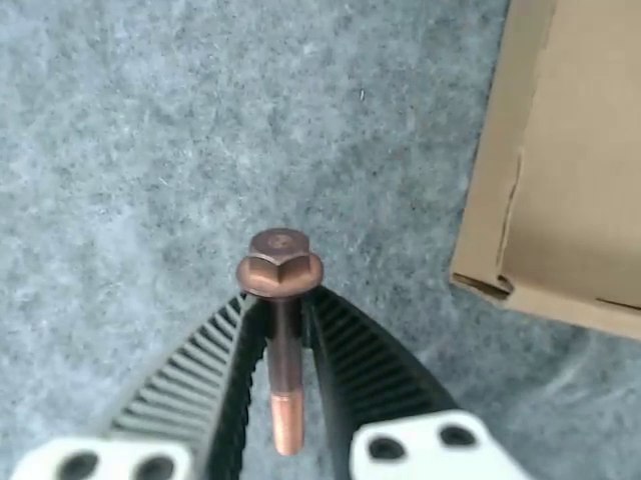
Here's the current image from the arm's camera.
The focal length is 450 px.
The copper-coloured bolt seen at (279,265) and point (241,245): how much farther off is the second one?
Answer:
4.7 cm, approximately.
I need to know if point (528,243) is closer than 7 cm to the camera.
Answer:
no
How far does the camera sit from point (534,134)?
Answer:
The camera is 15.3 cm from point (534,134).
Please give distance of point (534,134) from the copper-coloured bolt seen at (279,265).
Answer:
About 10.4 cm apart.
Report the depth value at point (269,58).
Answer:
It's 15.1 cm away.
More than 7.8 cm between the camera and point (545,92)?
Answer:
yes
